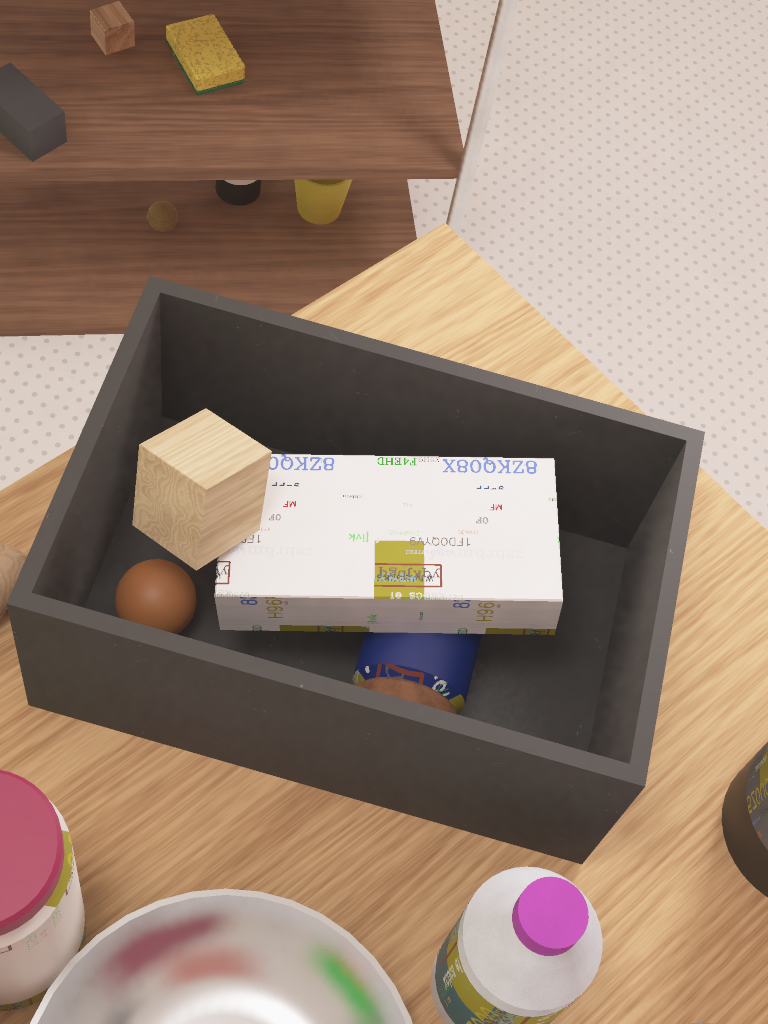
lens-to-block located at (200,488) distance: 68 centimetres
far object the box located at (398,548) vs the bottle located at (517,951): the box
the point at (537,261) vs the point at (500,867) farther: the point at (537,261)
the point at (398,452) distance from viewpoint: 84 centimetres
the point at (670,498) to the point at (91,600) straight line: 31 centimetres
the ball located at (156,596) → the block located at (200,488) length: 11 centimetres
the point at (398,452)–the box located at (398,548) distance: 12 centimetres
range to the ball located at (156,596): 77 centimetres
